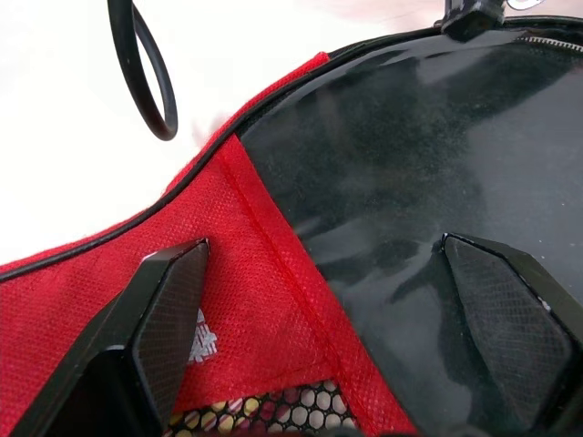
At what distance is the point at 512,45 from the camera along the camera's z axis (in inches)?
5.52

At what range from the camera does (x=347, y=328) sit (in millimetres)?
90

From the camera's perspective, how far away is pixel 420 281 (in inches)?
3.83

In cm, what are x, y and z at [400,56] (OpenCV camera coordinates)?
(4.4, -6.3, 13.8)

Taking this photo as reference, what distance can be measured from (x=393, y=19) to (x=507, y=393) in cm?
15.3

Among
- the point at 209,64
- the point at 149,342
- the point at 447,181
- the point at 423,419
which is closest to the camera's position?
the point at 149,342

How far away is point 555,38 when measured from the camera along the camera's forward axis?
0.14m

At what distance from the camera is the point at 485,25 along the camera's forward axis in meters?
0.14

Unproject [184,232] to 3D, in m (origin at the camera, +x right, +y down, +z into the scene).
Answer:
(-0.031, 0.004, 0.107)

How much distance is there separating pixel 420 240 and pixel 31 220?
12.2 centimetres

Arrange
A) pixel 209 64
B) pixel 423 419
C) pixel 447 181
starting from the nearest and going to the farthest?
1. pixel 423 419
2. pixel 447 181
3. pixel 209 64

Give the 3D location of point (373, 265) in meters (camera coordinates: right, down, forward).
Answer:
(0.024, 0.013, 0.100)

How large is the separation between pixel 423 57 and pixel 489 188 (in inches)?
2.37

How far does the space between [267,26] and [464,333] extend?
0.487 feet

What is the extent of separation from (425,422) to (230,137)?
0.10 metres

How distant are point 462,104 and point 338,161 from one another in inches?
2.03

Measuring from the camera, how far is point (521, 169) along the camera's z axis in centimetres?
11.3

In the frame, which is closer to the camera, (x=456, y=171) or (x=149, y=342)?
(x=149, y=342)

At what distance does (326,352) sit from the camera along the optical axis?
0.09 m

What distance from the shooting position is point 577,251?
0.10 m

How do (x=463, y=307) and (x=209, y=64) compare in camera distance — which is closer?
(x=463, y=307)

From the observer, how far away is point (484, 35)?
142 mm
